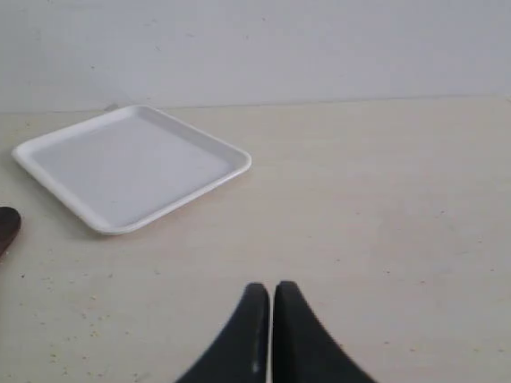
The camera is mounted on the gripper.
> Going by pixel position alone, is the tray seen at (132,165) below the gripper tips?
no
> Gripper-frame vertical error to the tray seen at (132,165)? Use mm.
79 millimeters down
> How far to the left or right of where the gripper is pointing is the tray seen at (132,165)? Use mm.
164 millimeters left
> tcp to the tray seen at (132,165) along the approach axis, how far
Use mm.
411 millimeters
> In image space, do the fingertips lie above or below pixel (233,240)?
below
